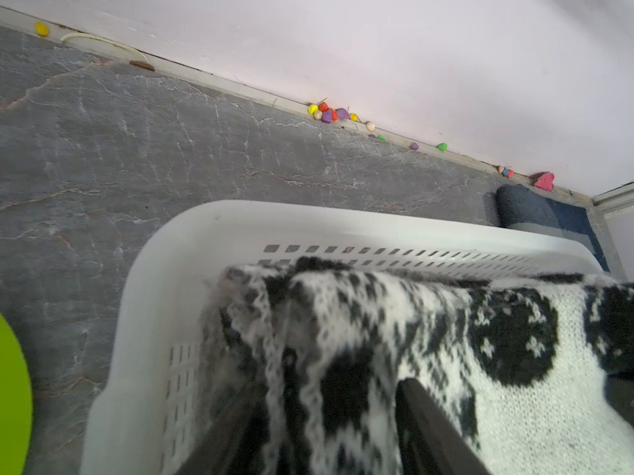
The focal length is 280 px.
What is the distance between the camera and the surface at (367, 152)?
A) 18 centimeters
B) 53 centimeters
C) 31 centimeters
D) 92 centimeters
C)
Give an estimate of the distance between the surface at (525, 256) and the surface at (367, 152).
A) 9 centimeters
B) 17 centimeters
C) 12 centimeters
D) 6 centimeters
B)
Find the real distance, not the image one, between the surface at (577, 338) and the surface at (353, 6).
A) 50 centimeters
B) 27 centimeters
B)
distance camera the surface at (546, 154)
A) 42 centimeters
B) 66 centimeters
A)
Estimate how far from the lens the surface at (525, 256) is.
A) 21 centimeters
B) 97 centimeters
C) 45 centimeters
D) 10 centimeters
A)
